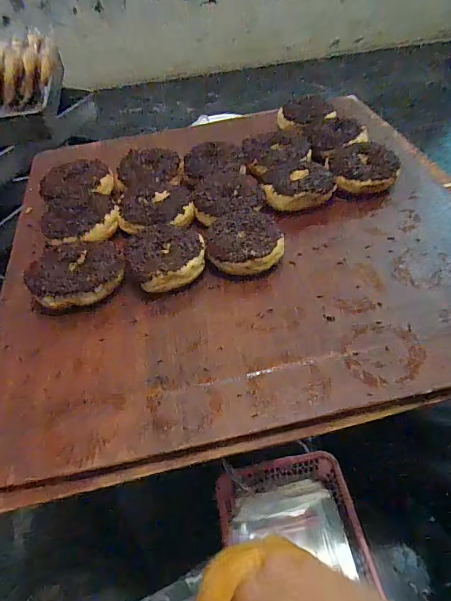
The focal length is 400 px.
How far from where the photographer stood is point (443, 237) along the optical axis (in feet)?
1.575

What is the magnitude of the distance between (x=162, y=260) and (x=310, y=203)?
0.208 meters

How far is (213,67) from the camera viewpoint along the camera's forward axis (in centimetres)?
213.0

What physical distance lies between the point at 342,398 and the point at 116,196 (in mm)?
378

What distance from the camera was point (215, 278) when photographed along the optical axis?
1.481 ft

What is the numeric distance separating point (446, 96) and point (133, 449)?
2249 millimetres

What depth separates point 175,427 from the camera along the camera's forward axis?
0.342 metres

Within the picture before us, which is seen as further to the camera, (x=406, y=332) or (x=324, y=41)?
(x=324, y=41)

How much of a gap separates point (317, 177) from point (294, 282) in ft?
0.503

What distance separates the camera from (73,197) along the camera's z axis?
0.528 metres

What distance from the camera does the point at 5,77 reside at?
925 mm

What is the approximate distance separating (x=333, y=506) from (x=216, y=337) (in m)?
0.404

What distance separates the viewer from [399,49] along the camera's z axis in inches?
80.92

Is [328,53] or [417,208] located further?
[328,53]

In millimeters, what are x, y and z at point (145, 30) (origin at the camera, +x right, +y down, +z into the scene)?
(-397, -1334, 1982)

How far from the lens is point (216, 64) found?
6.991ft

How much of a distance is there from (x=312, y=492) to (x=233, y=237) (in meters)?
0.437

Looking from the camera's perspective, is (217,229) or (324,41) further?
(324,41)

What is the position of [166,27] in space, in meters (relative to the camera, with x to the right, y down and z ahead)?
(-0.295, -1.356, 1.994)

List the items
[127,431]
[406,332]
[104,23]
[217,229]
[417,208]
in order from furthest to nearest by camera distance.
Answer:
1. [104,23]
2. [417,208]
3. [217,229]
4. [406,332]
5. [127,431]

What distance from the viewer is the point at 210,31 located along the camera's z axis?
2029 millimetres

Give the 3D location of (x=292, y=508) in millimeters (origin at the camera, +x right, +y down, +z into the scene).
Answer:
(104, 322, 621)

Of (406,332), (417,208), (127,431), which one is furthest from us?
(417,208)
